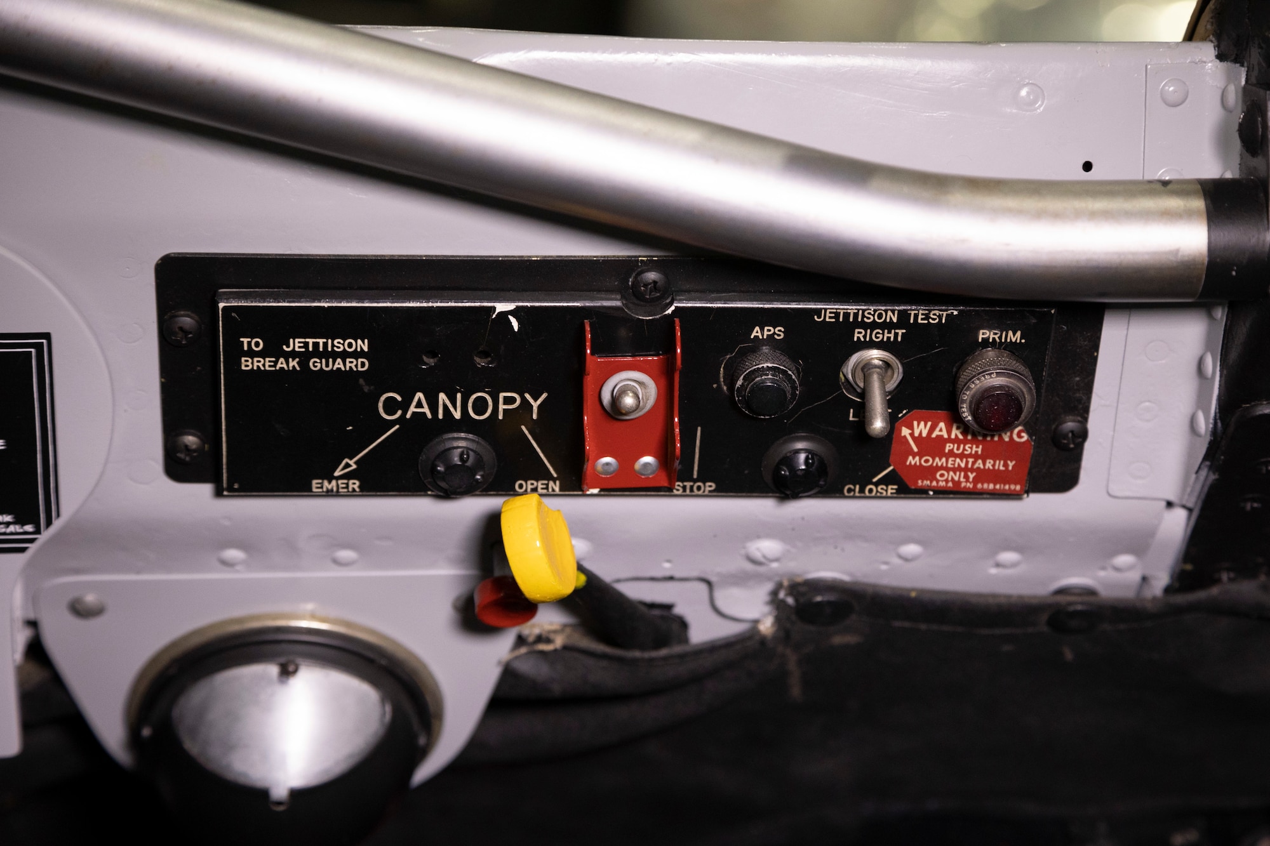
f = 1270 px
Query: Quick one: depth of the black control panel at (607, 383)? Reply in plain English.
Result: The distance from the camera to the black control panel at (607, 383) is 271 mm.
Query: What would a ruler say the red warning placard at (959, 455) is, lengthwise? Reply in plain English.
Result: Physically, the red warning placard at (959, 455) is about 31 mm in length.
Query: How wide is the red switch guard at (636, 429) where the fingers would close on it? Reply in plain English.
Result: A grasp on the red switch guard at (636, 429) requires a jaw opening of about 21 mm.
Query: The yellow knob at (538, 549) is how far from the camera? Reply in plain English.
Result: Measured from the camera, the yellow knob at (538, 549) is 262 mm away.
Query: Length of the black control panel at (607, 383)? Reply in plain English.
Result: Along its longest axis, the black control panel at (607, 383) measures 199 mm.
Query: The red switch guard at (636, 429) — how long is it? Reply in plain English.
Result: The true length of the red switch guard at (636, 429), not its pixel size, is 38 mm.
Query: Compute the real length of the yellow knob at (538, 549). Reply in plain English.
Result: The maximum extent of the yellow knob at (538, 549) is roughly 22 mm.
